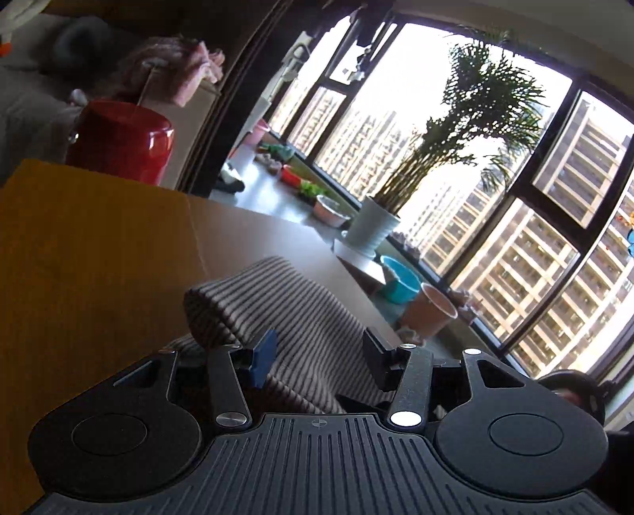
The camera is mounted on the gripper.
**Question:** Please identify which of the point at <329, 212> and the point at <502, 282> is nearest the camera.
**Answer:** point at <502, 282>

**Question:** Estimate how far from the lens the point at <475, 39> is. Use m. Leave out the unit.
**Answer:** 1.69

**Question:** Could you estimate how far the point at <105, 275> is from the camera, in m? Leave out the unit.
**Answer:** 0.21

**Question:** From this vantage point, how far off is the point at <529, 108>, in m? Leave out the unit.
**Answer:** 1.47

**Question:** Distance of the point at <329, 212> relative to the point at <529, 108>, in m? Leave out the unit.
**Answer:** 1.80

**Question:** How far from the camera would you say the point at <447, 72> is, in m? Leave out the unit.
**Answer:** 2.08

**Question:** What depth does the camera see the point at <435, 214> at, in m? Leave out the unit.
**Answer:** 2.16

